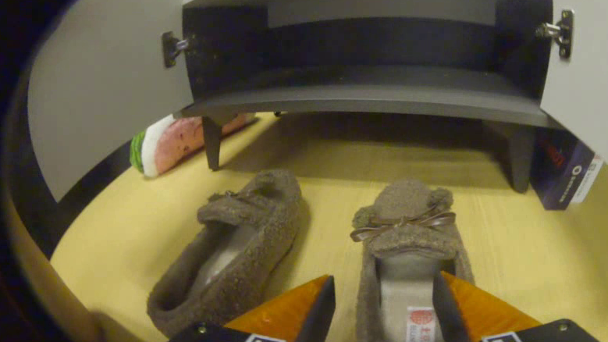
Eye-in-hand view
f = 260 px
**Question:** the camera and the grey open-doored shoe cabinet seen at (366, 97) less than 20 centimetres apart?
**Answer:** nope

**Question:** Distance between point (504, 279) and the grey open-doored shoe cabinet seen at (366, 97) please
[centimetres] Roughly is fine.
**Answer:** 28

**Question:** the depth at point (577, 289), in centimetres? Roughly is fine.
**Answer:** 11

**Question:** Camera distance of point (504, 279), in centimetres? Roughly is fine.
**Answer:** 17

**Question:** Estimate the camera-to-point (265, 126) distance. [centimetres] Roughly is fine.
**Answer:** 62

